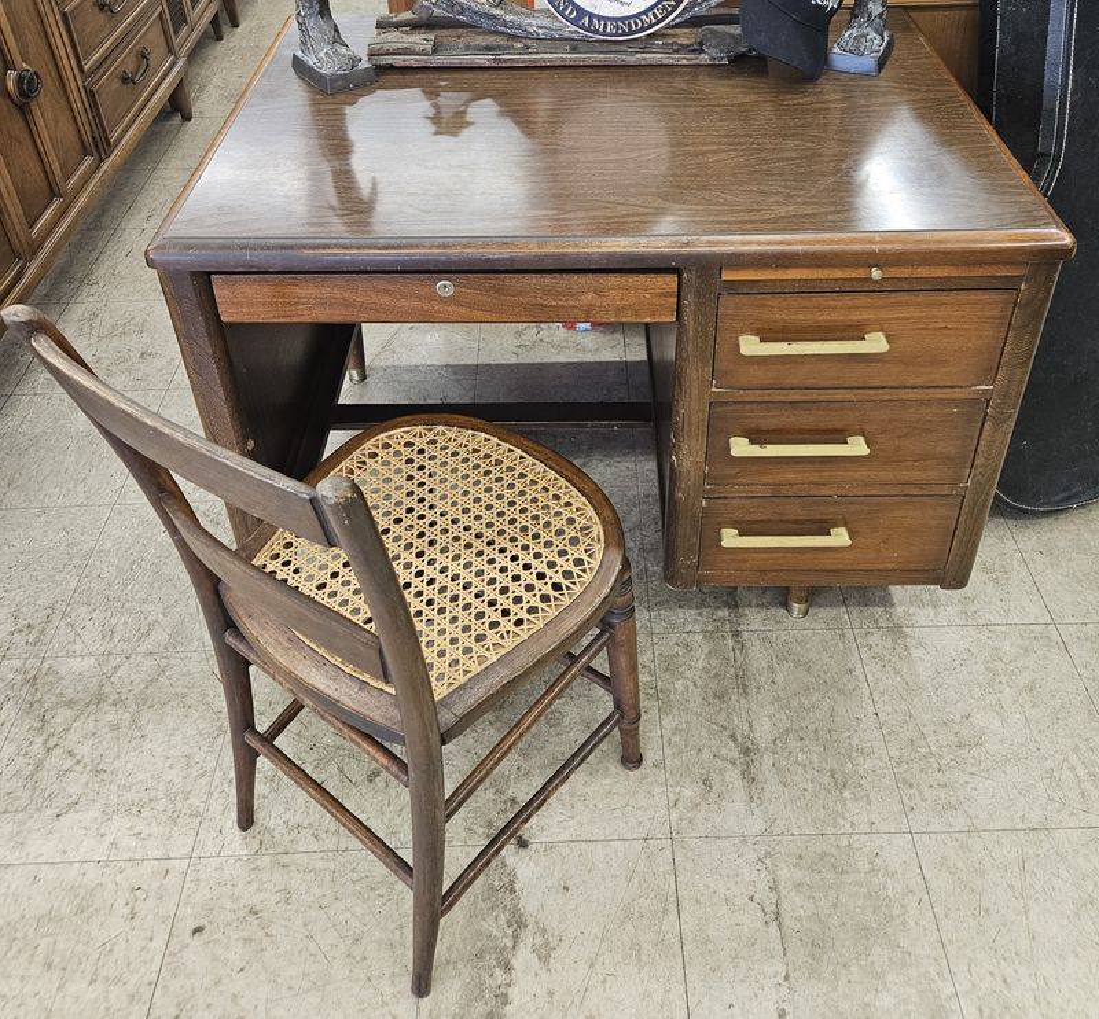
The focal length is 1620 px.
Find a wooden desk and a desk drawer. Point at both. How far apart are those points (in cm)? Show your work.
Wooden desk: at (664, 253), depth ≈ 195.8 cm
Desk drawer: at (448, 297), depth ≈ 202.0 cm
Difference across the image ≈ 26.9 cm
Depth difference = 202.0 - 195.8 = 6.2 cm
Total distance = √(difference across the image² + depth difference²) = √(26.9² + 6.2²) = 27.6 cm
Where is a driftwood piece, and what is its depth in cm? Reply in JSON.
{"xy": [550, 48], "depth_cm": 233.0}
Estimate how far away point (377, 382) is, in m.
3.081
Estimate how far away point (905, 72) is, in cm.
229.5
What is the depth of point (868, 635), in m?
2.499
